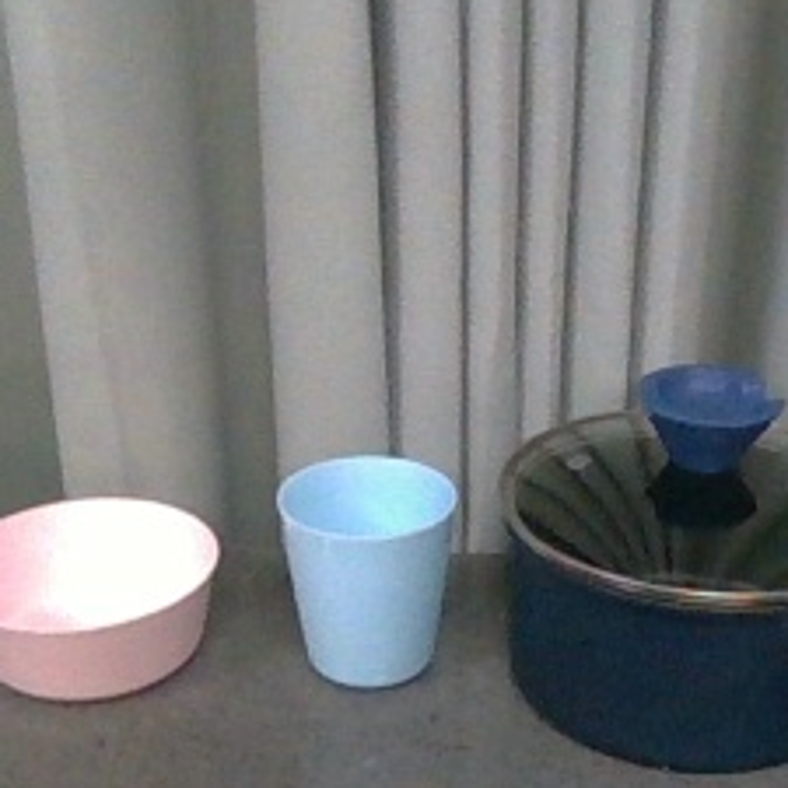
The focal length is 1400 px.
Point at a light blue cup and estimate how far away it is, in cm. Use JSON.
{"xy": [386, 548], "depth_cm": 56.5}
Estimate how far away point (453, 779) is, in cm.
55.2
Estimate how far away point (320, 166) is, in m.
0.597
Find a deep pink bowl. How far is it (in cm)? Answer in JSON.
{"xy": [82, 593], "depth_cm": 65.1}
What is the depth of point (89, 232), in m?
0.612
